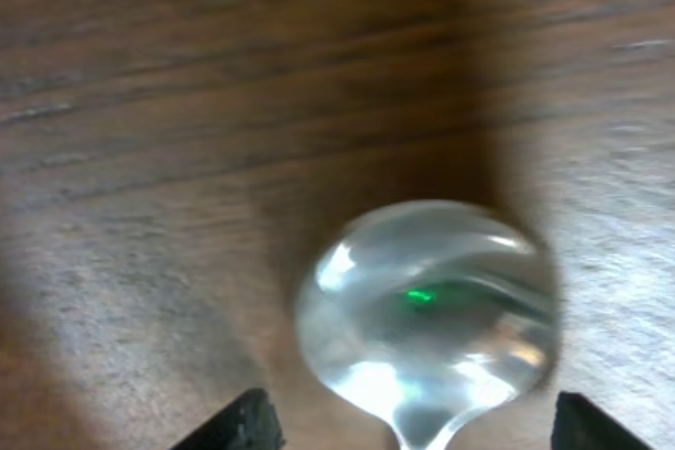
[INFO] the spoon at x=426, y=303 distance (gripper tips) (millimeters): 27
